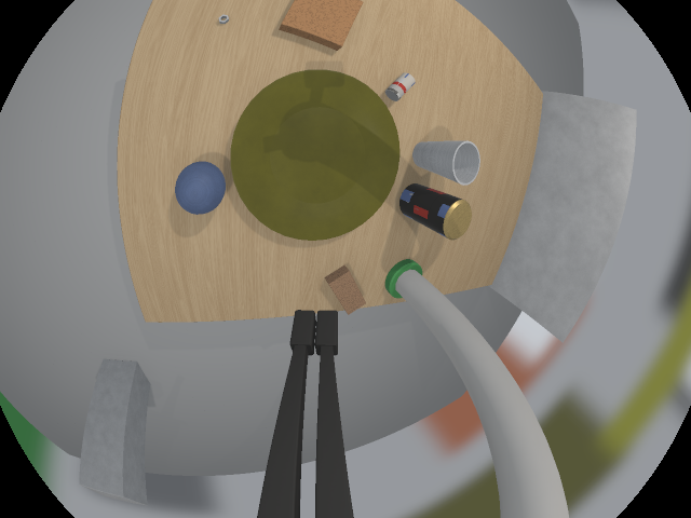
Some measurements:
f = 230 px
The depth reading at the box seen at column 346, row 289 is 422 millimeters.
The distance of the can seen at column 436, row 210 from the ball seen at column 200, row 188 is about 316 millimeters.
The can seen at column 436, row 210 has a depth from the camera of 326 millimeters.
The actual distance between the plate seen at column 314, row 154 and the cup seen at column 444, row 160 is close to 190 millimeters.
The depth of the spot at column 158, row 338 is 1004 millimeters.
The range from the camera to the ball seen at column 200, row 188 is 215 millimeters.
